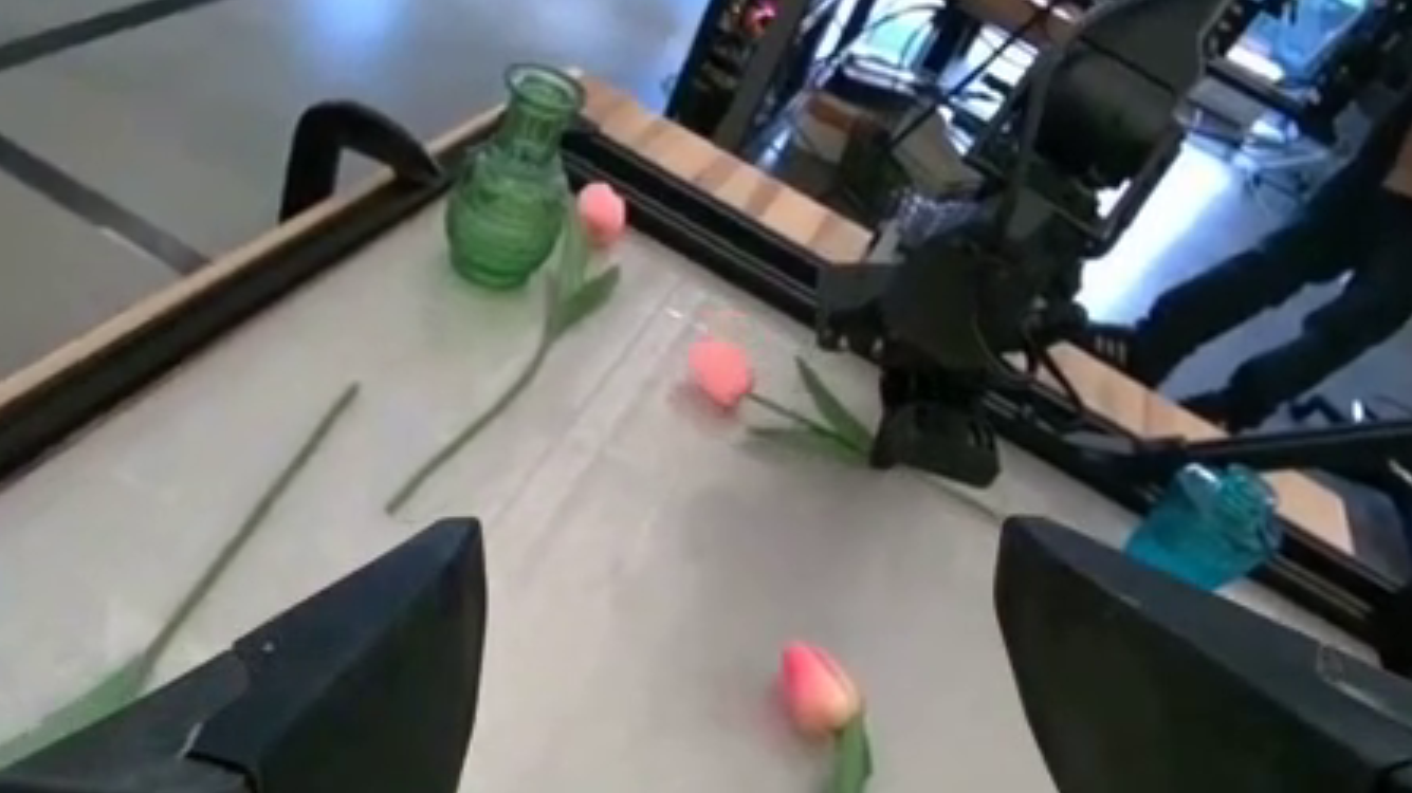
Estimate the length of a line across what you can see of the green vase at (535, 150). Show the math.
Real span ≈ 14.0 cm
Endpoints: (474, 282), (570, 78)
Span in the image = sqrt((570 - 474)^2 + (282 - 78)^2) = 225 px
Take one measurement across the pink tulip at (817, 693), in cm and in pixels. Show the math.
Real span ≈ 4.3 cm
Endpoints: (788, 649), (841, 728)
Span in the image = sqrt((841 - 788)^2 + (728 - 649)^2) = 95 px
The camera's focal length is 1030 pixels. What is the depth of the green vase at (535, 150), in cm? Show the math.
Distance = focal length * real span / span in the image = 1030 * 14.0 / 225 = 64.1 cm
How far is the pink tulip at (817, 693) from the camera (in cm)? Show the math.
Distance = focal length * real span / span in the image = 1030 * 4.3 / 95 = 46.6 cm
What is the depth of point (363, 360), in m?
0.577
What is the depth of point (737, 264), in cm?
76.6
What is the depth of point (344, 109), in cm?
67.1
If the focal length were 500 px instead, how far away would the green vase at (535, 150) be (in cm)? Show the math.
Distance = focal length * real span / span in the image = 500 * 14.0 / 225 = 31.1 cm
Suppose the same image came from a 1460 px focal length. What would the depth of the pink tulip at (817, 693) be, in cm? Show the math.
Distance = focal length * real span / span in the image = 1460 * 4.3 / 95 = 66.1 cm
